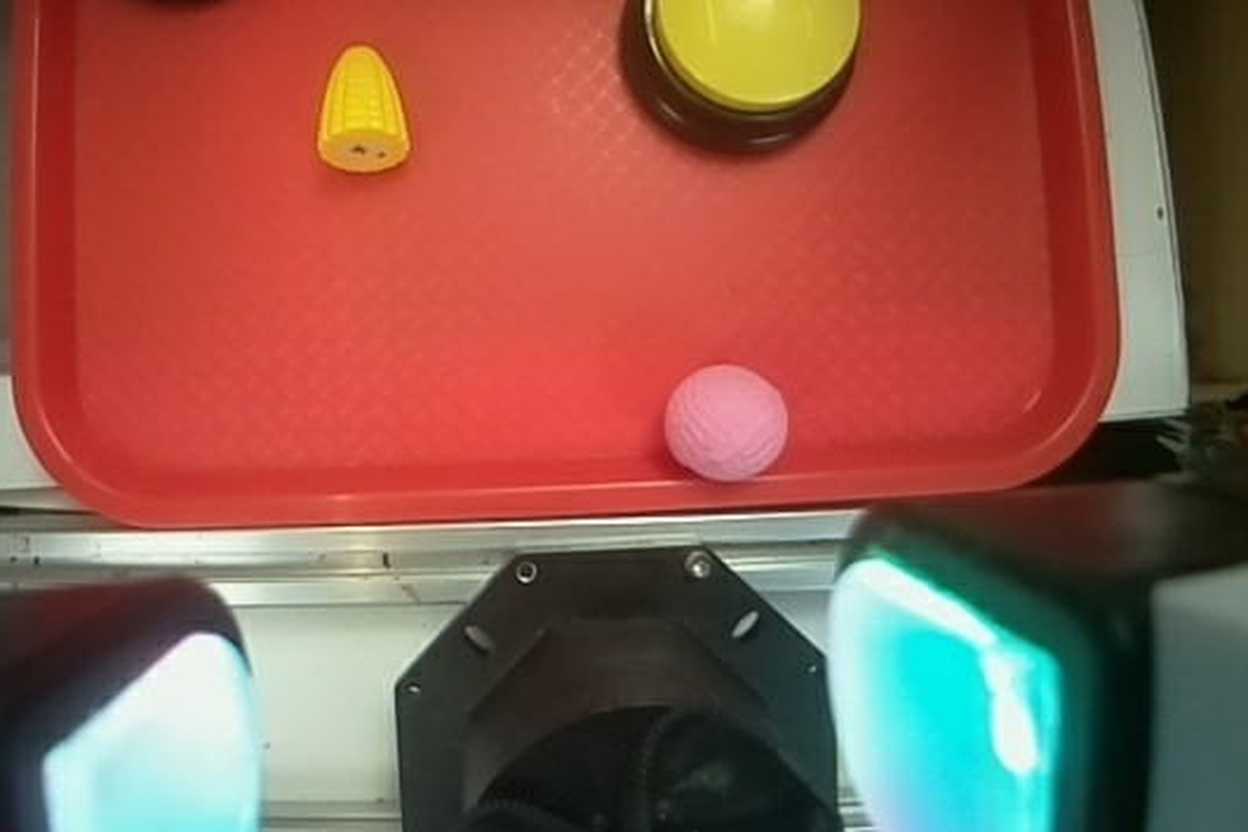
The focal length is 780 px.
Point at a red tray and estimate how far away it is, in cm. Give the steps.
Pixel: (546, 412)
Endpoints: (15, 151), (1103, 151)
Apparent span = 1103 − 15 = 1088 px
True span ≈ 40.0 cm
Distance = focal length × true span / apparent span = 780 × 40.0 / 1088 = 28.7 cm
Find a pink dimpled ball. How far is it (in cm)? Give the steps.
Pixel: (729, 421)
Endpoints: (663, 423), (788, 423)
Apparent span = 788 − 663 = 125 px
True span ≈ 4.1 cm
Distance = focal length × true span / apparent span = 780 × 4.1 / 125 = 25.6 cm
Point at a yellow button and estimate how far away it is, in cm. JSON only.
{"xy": [753, 24], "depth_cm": 25.2}
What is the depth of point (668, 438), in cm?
26.5
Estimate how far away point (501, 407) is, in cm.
28.0
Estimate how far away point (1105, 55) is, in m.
0.298
